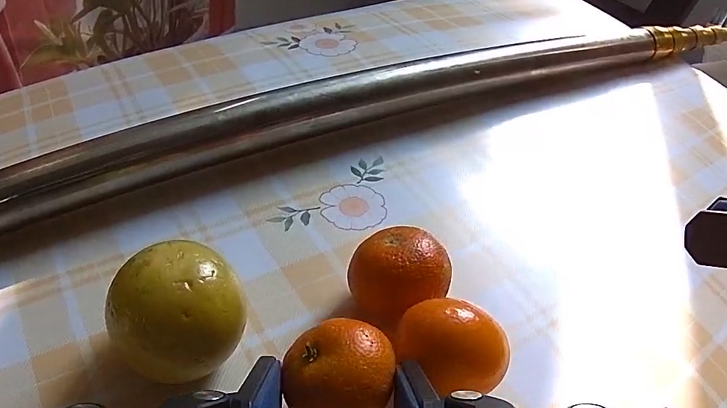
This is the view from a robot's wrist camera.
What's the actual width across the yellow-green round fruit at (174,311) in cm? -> 4.6
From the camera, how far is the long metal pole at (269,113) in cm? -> 25.7
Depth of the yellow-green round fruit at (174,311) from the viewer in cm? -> 16.3
